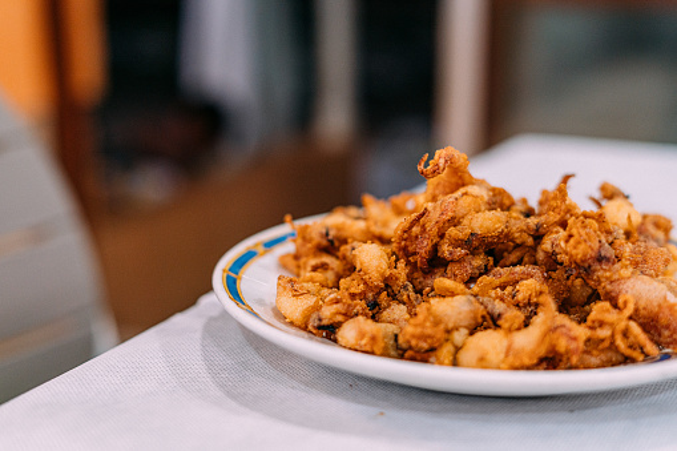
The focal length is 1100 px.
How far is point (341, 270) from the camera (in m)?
0.508
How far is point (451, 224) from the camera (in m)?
0.479
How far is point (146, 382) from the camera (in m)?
0.463
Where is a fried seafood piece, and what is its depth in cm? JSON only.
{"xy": [442, 218], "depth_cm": 47.6}
